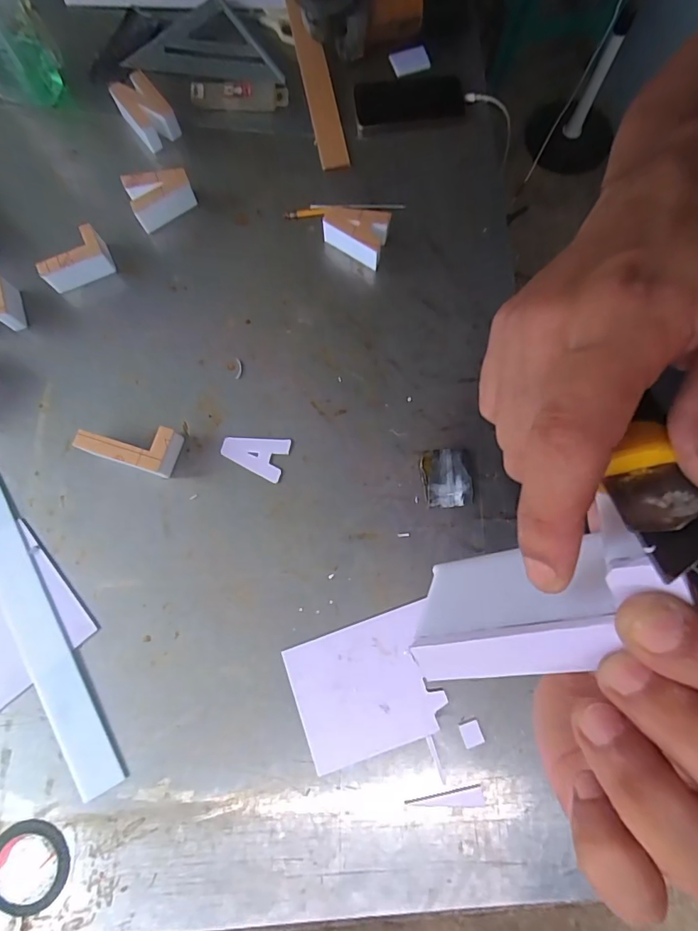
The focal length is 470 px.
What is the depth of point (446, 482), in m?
0.580
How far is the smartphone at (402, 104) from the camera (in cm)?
73.0
